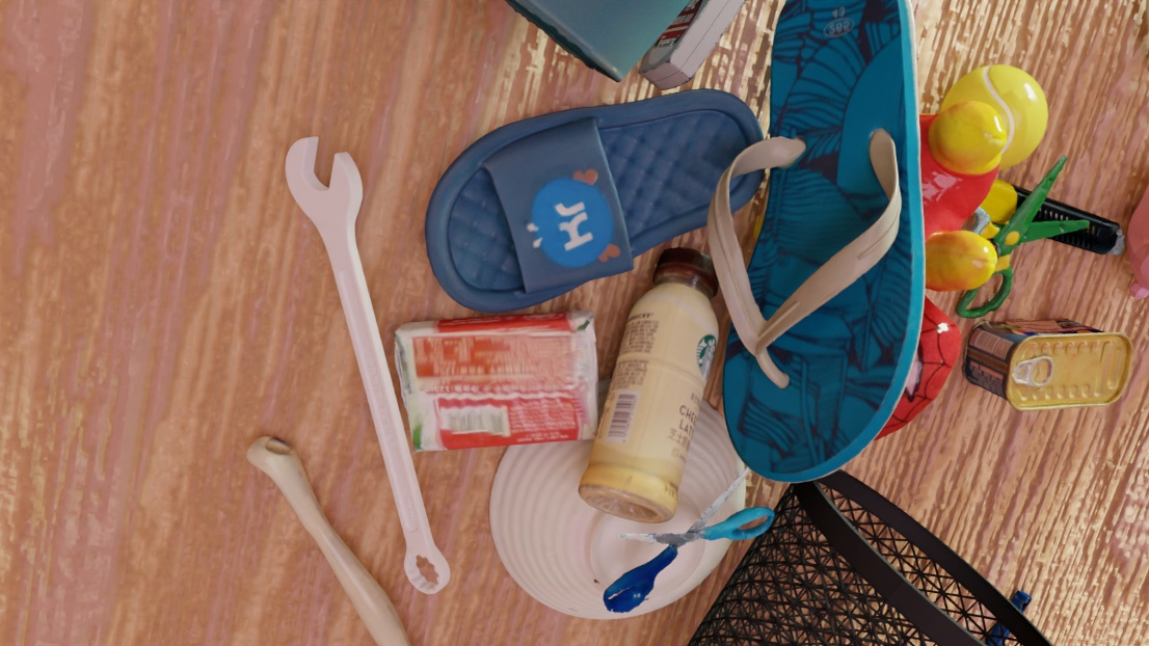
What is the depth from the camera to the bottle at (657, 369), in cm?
56.2
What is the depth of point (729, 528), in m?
0.546
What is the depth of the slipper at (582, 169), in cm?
55.0
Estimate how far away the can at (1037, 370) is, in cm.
67.3
